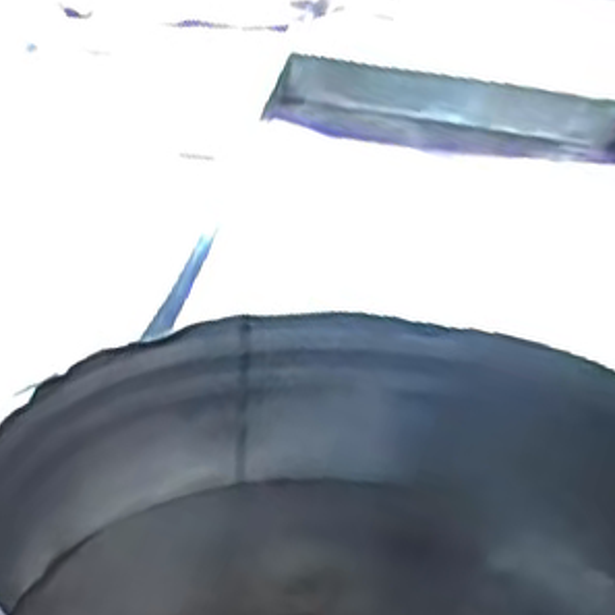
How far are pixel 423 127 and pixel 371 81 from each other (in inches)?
4.88

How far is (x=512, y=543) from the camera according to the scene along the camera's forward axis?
1074mm

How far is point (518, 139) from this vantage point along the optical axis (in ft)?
7.240

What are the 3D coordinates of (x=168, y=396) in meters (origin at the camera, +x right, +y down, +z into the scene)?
(-0.127, 0.081, 1.100)

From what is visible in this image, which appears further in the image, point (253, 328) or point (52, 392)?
point (253, 328)

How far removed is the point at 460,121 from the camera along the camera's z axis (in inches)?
87.58

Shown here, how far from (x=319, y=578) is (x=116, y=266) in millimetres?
1159

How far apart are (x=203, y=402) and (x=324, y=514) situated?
6.13 inches

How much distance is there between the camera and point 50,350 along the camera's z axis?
2.082 metres

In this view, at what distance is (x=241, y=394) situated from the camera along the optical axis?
3.665ft

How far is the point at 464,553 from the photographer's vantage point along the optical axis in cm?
109.3

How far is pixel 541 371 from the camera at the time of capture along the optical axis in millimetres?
1083

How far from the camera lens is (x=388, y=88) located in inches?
86.44

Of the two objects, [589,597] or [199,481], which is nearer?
[589,597]

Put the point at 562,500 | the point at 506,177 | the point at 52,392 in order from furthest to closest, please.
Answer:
the point at 506,177 > the point at 562,500 > the point at 52,392

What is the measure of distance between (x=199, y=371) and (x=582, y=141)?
127.1 cm

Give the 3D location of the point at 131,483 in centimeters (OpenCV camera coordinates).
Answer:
(-16.1, 16.1, 109.5)

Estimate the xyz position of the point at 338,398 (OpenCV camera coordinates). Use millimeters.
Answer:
(29, 85, 1132)

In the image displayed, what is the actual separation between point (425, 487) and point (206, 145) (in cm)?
133.0

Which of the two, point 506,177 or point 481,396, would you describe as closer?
point 481,396

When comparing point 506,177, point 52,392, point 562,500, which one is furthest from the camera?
point 506,177

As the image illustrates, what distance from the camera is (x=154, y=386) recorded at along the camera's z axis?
1082 mm

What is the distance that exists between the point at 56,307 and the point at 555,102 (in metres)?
0.959
